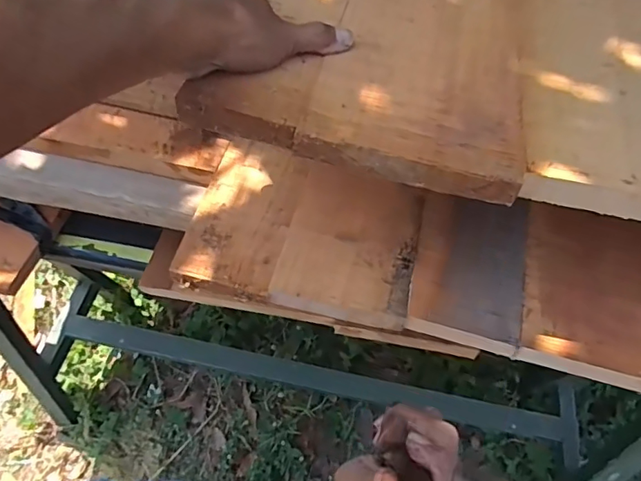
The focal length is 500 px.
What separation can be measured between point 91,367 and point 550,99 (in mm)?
1367

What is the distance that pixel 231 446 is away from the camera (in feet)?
4.223

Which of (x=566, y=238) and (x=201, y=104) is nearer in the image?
(x=201, y=104)

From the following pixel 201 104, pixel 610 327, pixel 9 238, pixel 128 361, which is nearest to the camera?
pixel 201 104

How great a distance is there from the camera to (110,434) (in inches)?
51.13

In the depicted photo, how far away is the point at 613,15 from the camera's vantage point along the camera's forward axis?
450 mm

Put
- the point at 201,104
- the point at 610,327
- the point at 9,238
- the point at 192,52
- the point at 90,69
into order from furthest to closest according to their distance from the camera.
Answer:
1. the point at 9,238
2. the point at 610,327
3. the point at 201,104
4. the point at 192,52
5. the point at 90,69

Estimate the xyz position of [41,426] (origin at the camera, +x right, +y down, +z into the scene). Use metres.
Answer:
(-0.735, 0.489, 1.341)

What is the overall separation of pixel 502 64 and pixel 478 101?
0.056 m

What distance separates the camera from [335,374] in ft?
4.414

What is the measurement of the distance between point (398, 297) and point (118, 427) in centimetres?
114.3

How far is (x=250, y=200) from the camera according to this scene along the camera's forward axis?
0.488 metres

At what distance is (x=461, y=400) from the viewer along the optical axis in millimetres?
1264

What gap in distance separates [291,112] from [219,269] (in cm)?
16.9

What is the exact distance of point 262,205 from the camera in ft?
1.589

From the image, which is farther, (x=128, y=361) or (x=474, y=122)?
(x=128, y=361)

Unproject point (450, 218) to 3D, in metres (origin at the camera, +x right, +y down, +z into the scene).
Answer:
(0.126, -0.022, 0.483)

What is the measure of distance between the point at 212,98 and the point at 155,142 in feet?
0.691

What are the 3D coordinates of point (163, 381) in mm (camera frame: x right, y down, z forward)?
(-428, 385, 1383)

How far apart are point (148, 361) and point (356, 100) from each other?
125.0 cm

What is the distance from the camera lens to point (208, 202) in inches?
18.99

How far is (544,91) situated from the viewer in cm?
36.5

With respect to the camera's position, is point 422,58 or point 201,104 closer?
point 201,104
